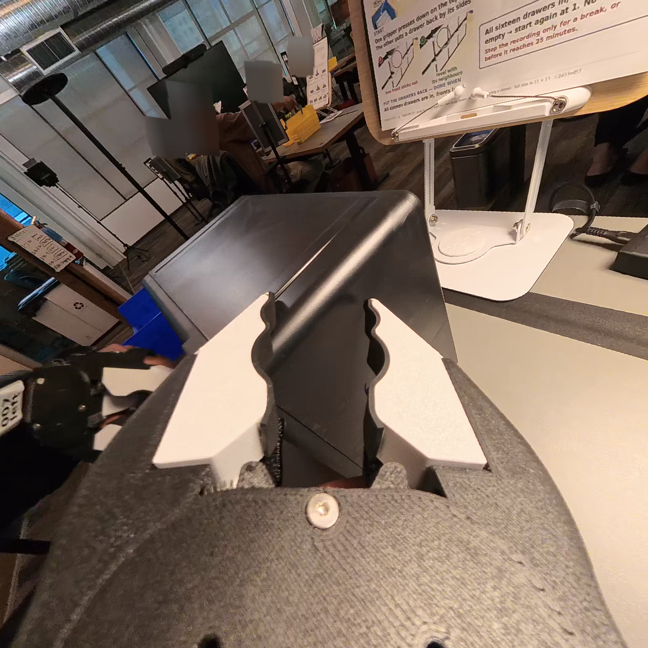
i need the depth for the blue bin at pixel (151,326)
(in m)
Somewhere near 0.522 m.
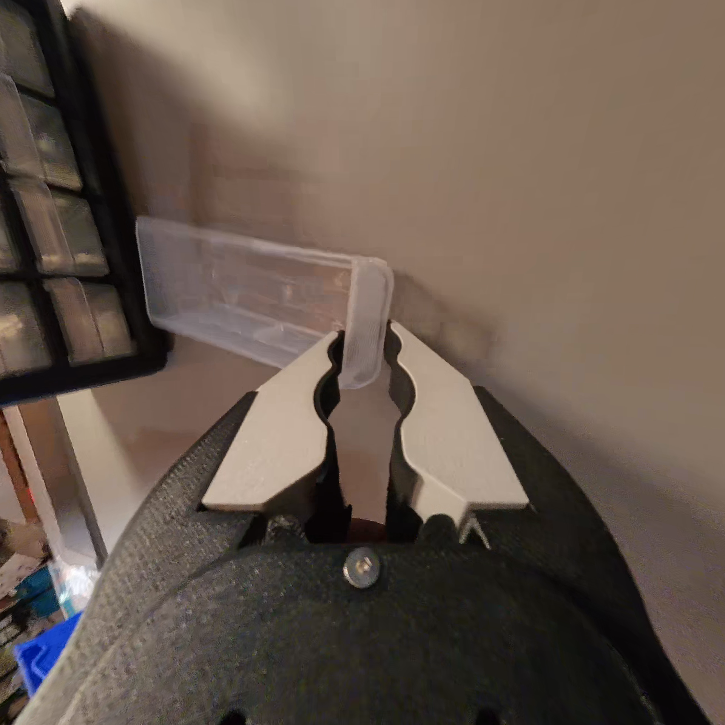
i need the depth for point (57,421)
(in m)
Somewhere near 0.370 m.
